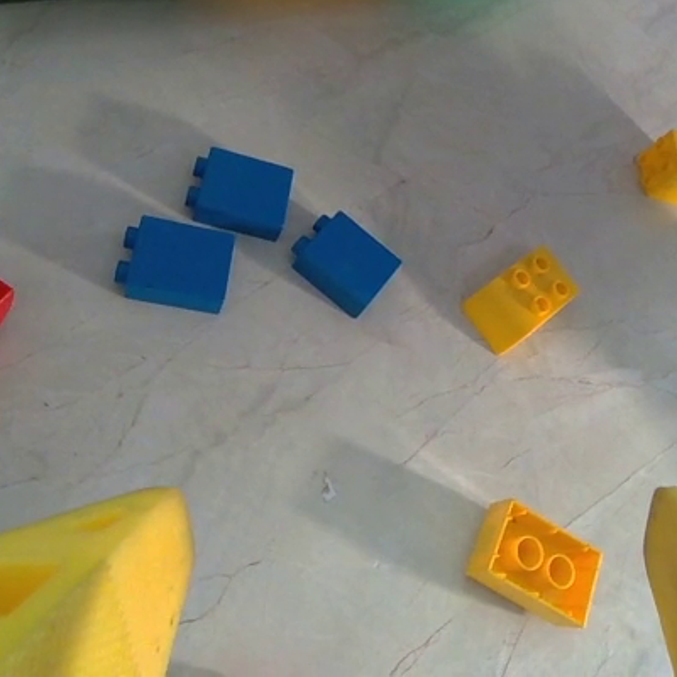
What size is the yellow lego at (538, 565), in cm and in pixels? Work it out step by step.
True size ≈ 5.2 cm
Edge pixels: (481, 532), (592, 597)
Size in pixels = sqrt((592 - 481)^2 + (597 - 532)^2) = 129 px
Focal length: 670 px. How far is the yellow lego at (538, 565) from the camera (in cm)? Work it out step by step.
Distance = focal length * true size / size in pixels = 670 * 5.2 / 129 = 27.0 cm
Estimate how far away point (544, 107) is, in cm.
41.9
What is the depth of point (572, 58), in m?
0.453
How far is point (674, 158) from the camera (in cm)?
40.3
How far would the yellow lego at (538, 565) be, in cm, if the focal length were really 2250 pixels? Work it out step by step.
Distance = focal length * true size / size in pixels = 2250 * 5.2 / 129 = 90.7 cm
